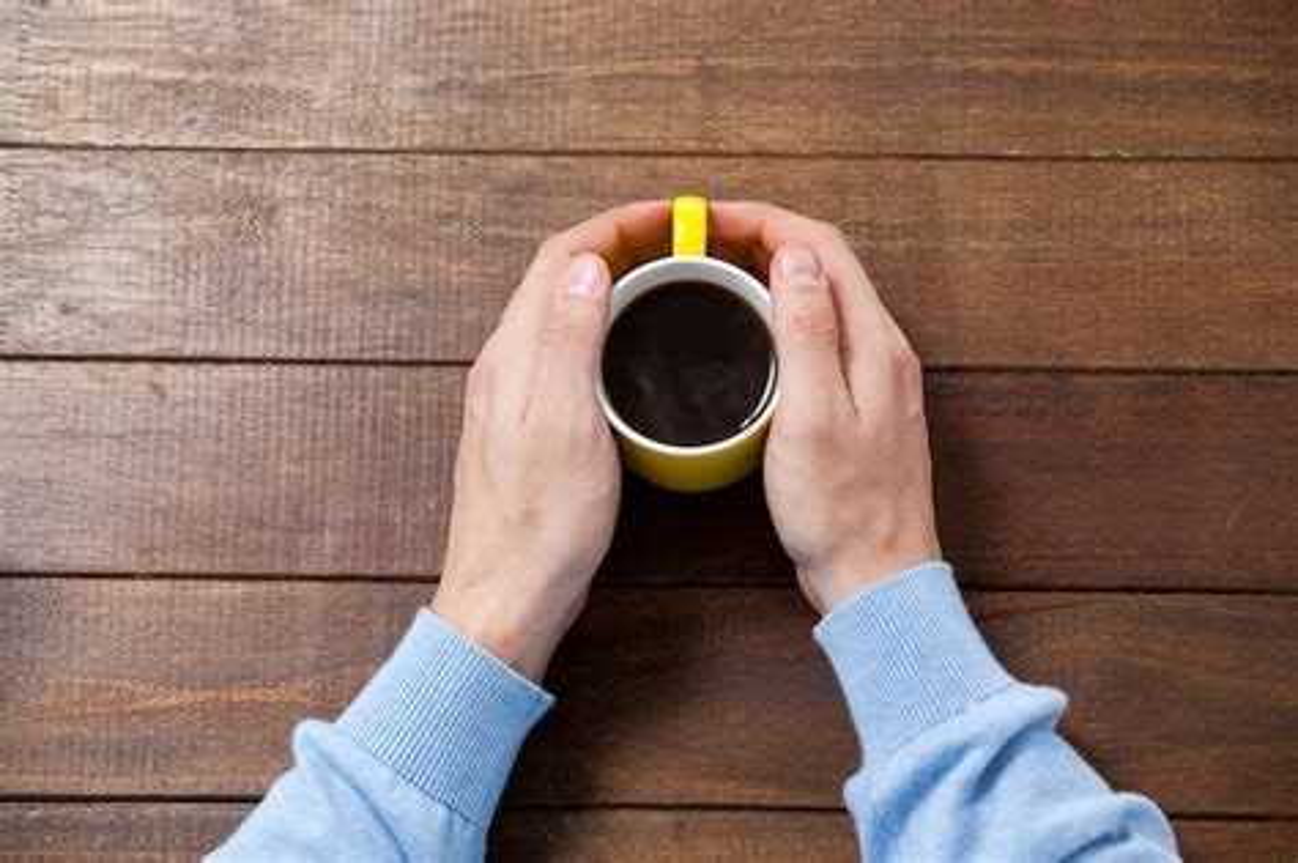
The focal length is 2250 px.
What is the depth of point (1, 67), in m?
1.154
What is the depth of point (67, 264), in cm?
114.0
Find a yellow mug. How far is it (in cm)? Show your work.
Location: (724, 278)
Edges: (688, 198), (694, 489)
Size in the image = √((694 - 688)² + (489 - 198)²) = 291 px
True size ≈ 13.5 cm
Distance = focal length · true size / size in the image = 2250 · 13.5 / 291 = 104.4 cm
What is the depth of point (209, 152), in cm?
114.9
